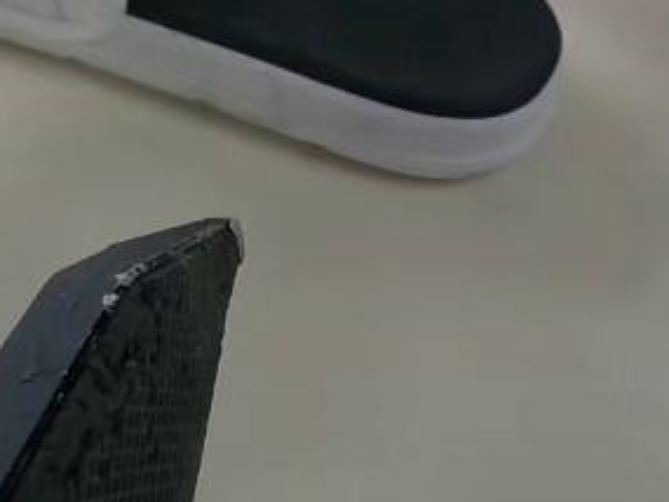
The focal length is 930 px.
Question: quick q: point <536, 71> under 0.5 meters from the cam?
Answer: Yes

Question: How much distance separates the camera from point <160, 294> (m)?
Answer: About 0.082 meters

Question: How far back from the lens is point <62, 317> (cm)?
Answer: About 7.4 centimeters

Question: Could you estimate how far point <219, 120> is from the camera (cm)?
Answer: About 25.5 centimeters

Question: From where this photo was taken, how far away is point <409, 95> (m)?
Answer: About 0.231 meters

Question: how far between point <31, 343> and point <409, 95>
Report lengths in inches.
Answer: About 6.7 inches

